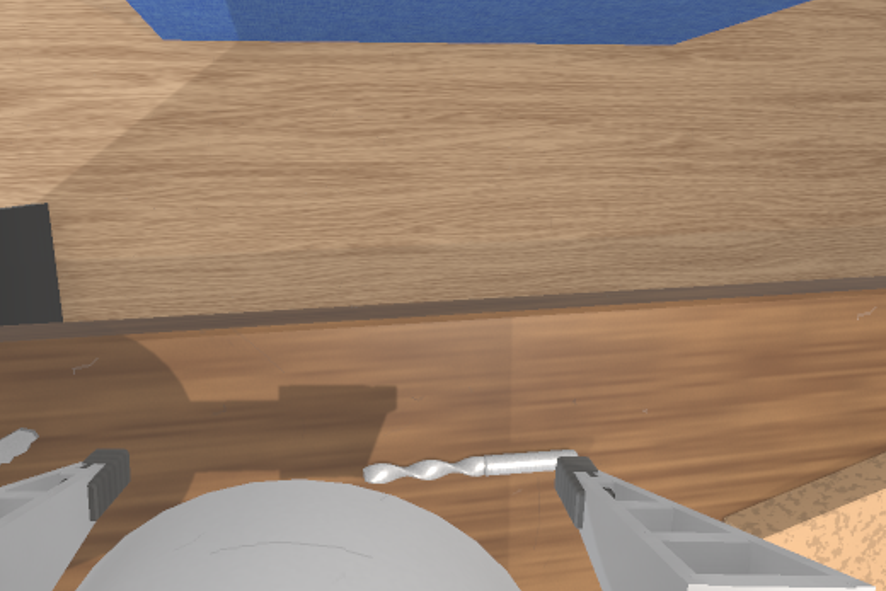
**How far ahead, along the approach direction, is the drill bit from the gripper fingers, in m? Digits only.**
0.091

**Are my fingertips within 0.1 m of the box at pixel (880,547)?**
no

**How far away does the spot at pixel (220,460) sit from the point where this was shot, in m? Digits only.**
0.237

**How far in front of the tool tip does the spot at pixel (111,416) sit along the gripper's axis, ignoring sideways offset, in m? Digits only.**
0.075

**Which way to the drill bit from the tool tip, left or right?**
right

